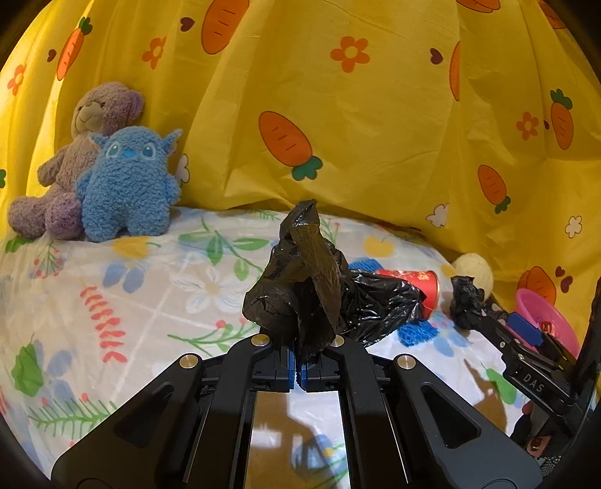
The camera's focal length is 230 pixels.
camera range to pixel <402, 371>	6.1 cm
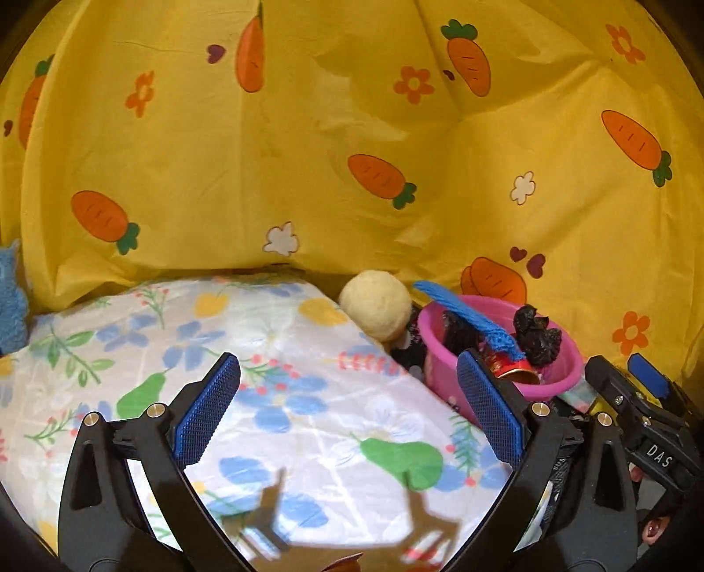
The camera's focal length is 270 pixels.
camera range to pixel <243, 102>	28.3 cm
